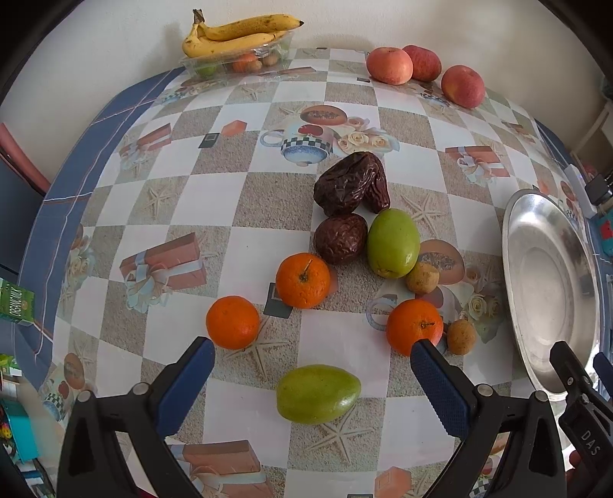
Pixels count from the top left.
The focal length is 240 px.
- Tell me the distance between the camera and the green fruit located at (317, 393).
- The z-distance from the camera to the green fruit located at (317, 393) is 116 millimetres.
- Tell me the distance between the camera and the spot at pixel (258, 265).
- The z-distance from the camera to the spot at pixel (258, 265) is 172 millimetres.
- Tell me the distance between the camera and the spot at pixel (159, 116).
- The z-distance from the camera to the spot at pixel (159, 116) is 242 millimetres.
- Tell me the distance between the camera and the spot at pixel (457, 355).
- The z-distance from the camera to the spot at pixel (457, 355) is 148 millimetres.
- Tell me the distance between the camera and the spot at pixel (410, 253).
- The z-distance from the camera to the spot at pixel (410, 253) is 142 millimetres.
